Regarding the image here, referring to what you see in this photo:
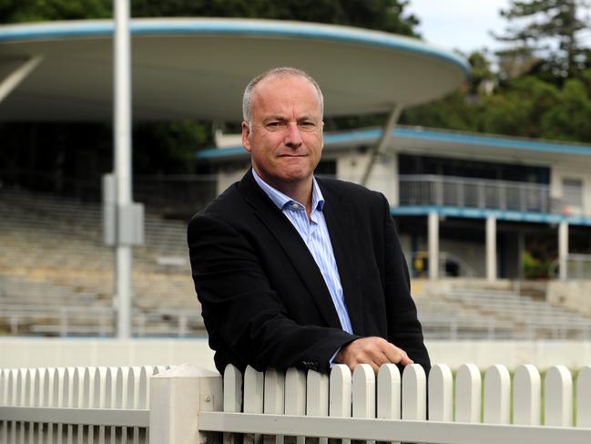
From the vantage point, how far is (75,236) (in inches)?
1658

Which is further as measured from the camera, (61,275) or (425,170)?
(425,170)

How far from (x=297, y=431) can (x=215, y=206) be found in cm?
78

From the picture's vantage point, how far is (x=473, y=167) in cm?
5509

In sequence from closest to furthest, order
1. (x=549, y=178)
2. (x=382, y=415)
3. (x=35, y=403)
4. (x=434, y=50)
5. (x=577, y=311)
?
(x=382, y=415) → (x=35, y=403) → (x=434, y=50) → (x=577, y=311) → (x=549, y=178)

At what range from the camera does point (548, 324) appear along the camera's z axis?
38500 millimetres

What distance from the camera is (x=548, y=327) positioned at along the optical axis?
4006 centimetres

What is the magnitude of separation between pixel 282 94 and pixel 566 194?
52.7m

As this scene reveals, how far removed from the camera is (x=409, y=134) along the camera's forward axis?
51.2m

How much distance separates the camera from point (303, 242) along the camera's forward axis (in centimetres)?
450

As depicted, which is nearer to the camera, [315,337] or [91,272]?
[315,337]

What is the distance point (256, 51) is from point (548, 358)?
1174cm

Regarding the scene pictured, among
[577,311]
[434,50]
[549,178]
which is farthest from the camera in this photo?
[549,178]

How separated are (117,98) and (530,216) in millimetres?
30556

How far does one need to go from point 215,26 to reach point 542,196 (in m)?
23.0

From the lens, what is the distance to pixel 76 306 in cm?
3397

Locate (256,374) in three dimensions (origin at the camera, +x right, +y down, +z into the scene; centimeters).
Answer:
(-13, 50, 457)

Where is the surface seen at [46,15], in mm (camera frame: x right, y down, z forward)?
(-9427, -7804, 52562)

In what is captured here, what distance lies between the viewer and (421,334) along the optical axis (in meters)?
4.71

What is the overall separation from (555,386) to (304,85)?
1322 millimetres

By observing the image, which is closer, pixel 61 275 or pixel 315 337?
pixel 315 337

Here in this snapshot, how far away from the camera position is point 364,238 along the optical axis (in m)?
4.66

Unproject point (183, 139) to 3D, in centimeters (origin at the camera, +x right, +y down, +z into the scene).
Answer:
(-461, -341, 5700)
